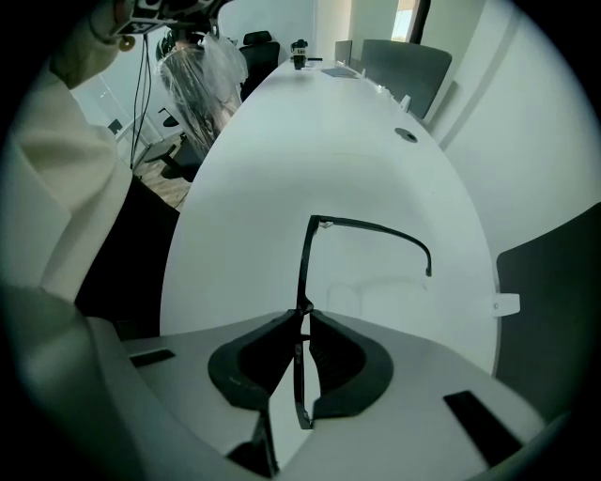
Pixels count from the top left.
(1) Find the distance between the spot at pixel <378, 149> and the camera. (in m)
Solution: 0.238 meters
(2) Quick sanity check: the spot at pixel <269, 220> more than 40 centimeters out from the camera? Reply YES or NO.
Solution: NO
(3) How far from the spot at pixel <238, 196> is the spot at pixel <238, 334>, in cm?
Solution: 18.9 centimeters
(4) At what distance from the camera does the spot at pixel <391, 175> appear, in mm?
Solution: 213 millimeters
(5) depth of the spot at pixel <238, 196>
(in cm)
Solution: 20.0 centimeters
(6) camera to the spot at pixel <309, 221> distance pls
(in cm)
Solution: 18.2 centimeters
